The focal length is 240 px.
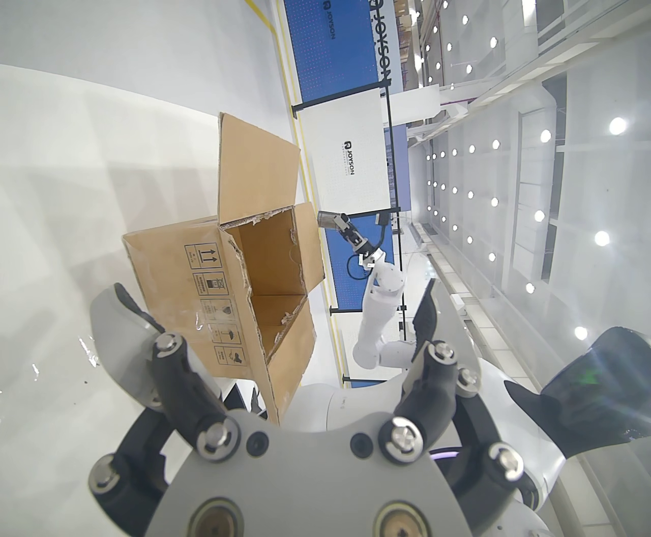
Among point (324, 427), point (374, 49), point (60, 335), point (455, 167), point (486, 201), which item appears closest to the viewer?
point (60, 335)

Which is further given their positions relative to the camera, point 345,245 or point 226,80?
point 345,245

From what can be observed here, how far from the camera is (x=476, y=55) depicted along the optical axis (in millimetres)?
4769

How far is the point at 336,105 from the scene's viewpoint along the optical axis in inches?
109.59

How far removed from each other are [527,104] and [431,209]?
3.443 m

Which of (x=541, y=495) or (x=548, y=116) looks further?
(x=548, y=116)

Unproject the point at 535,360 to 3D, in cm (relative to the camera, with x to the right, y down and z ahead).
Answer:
(446.9, 173.0, 456.7)

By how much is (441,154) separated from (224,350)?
330.29 inches

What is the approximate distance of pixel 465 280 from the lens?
6663 mm

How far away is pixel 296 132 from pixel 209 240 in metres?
3.220

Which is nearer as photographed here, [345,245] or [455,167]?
[345,245]

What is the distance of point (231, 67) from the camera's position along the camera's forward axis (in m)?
1.720

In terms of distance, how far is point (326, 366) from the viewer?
11.918 ft

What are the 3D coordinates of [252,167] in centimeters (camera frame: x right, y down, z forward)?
(-7.9, -14.3, 32.5)

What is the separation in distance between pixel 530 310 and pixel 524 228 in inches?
67.90

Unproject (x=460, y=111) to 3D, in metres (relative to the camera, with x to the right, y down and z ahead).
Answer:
(3.249, -3.519, 5.058)

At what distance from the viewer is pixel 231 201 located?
300 millimetres

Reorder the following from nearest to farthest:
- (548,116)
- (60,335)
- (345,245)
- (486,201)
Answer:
(60,335), (345,245), (548,116), (486,201)

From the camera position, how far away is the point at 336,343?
403.8 cm

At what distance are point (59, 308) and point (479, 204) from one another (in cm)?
762.3

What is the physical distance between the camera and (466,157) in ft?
20.883

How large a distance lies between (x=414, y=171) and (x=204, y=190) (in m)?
8.092

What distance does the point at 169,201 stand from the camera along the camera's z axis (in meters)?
0.417
